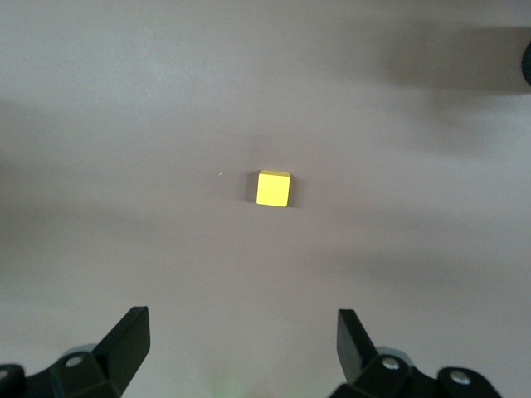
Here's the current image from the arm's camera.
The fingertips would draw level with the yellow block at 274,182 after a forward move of 36 centimetres.
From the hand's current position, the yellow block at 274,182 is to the right.
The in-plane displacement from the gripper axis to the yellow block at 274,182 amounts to 2 centimetres right and 5 centimetres up.
